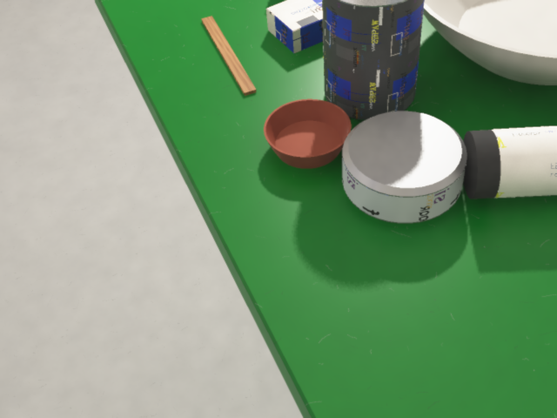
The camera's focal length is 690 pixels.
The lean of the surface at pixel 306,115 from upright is 23 degrees.
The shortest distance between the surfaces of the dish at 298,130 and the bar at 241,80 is 5.0 cm.
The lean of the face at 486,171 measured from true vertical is 33 degrees.
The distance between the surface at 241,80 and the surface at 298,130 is 8.3 cm.
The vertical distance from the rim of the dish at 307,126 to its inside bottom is 1.6 cm.
